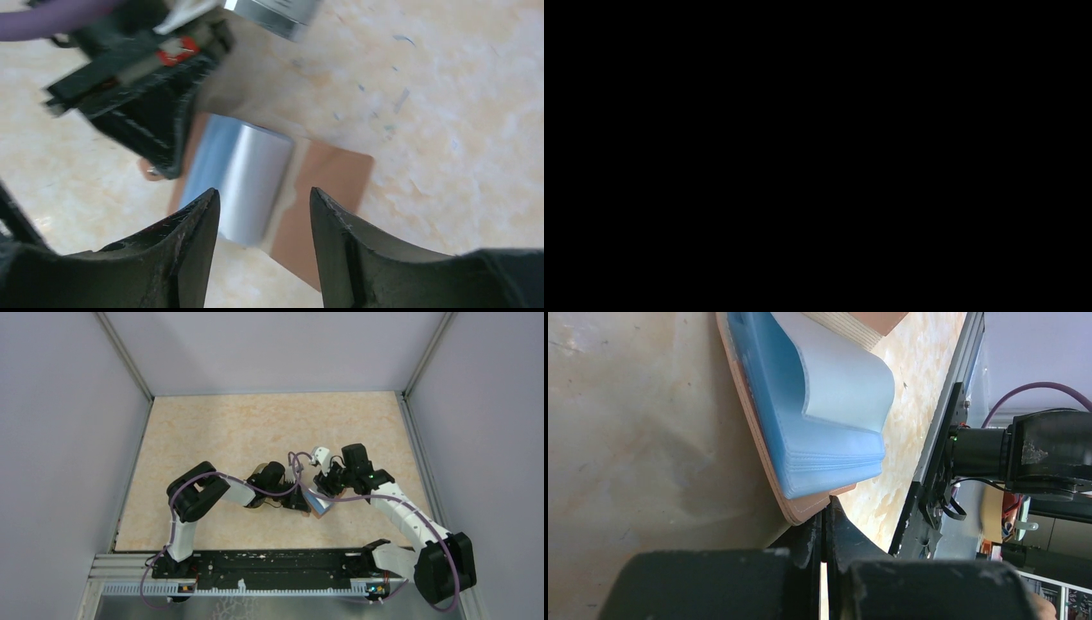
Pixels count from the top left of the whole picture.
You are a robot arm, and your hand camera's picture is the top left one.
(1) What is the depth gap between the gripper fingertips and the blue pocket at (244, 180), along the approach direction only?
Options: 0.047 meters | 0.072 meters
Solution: 0.047 meters
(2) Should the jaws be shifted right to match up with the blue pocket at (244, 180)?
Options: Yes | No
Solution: No
